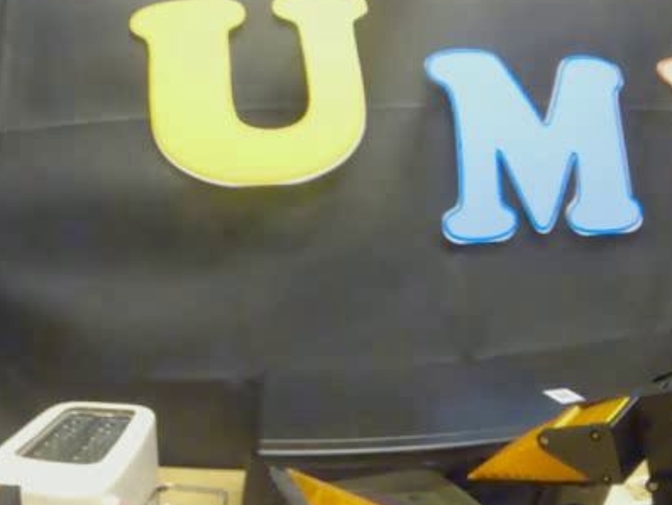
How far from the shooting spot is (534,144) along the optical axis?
2.593 ft

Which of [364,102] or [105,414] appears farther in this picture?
[364,102]

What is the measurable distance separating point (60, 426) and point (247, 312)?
1.023 feet

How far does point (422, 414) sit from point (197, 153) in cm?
47.1

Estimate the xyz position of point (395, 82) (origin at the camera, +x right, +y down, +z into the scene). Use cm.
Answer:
(10.2, -27.8, 77.2)

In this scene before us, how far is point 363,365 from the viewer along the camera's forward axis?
74.5 cm

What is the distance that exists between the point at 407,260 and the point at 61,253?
0.483 m

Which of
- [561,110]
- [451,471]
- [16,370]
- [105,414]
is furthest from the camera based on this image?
[561,110]

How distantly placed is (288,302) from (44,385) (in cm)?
38.2

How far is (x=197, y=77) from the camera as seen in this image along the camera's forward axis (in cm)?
72.4

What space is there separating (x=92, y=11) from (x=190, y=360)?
0.640 m

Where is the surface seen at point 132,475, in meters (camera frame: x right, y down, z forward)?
(-0.167, 0.233, 0.429)

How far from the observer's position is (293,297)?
28.79 inches

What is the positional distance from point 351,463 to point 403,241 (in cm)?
40.5

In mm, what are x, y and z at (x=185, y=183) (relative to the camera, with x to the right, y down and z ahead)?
(-200, -106, 703)

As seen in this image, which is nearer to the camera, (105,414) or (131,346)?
(105,414)

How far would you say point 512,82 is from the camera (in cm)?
79.5

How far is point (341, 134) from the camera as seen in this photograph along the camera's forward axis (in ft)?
2.408

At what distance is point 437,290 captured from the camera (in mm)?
759

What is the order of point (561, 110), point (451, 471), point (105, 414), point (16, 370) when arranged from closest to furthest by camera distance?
point (451, 471) → point (105, 414) → point (16, 370) → point (561, 110)

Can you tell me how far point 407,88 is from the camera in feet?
2.534

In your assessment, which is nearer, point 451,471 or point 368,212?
point 451,471

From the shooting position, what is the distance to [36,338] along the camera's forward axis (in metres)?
0.673
